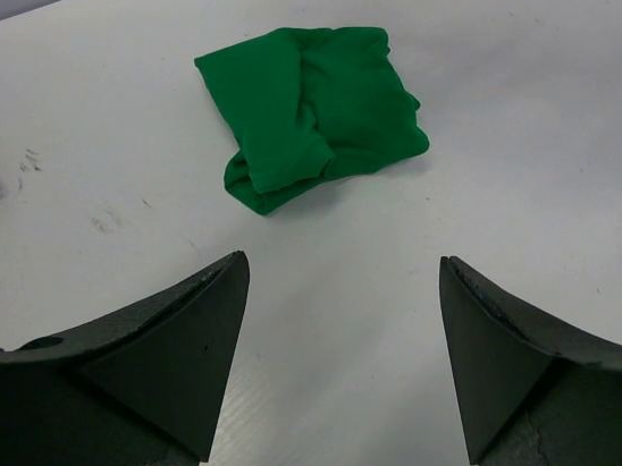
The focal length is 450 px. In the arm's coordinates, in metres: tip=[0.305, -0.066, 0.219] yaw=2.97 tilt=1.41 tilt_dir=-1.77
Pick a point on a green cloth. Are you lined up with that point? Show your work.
Green cloth: at (317, 107)
Going straight down, the gripper lands at: (309, 376)
Gap right in the picture ≈ -0.011 m
Gap up in the picture ≈ 0.219 m
Picture right, in the arm's axes = (cos(yaw), sin(yaw)) = (cos(2.97), sin(2.97)) = (-0.985, 0.171)
Picture up, in the arm's axes = (-sin(yaw), cos(yaw)) = (-0.171, -0.985)
Move = gap right * picture right + gap up * picture up = -0.011 * (-0.985, 0.171) + 0.219 * (-0.171, -0.985) = (-0.027, -0.218) m
Target = tip + move = (0.305, -0.066) + (-0.027, -0.218) = (0.278, -0.284) m
Length of the move = sqrt((-0.027)^2 + (-0.218)^2) = 0.220 m
Lined up (within 0.02 m)? 0.220 >= 0.02, so no
